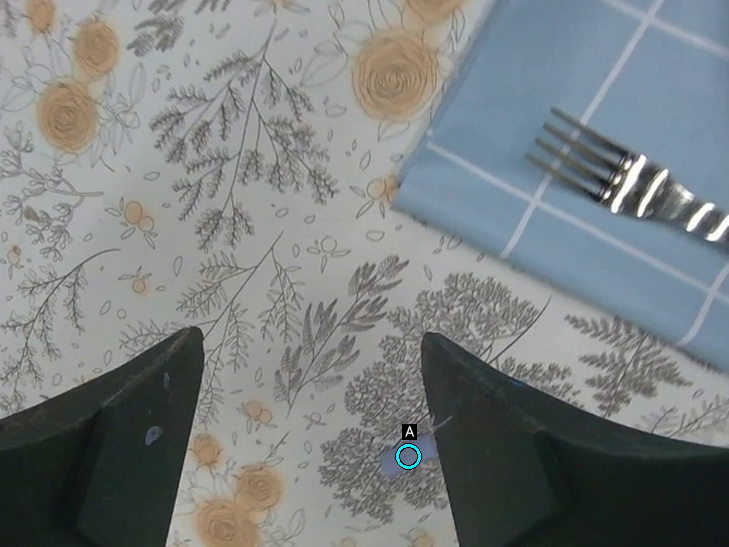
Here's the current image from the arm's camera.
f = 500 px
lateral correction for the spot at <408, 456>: Right.
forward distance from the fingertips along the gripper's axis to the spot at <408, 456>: 0.6 inches.
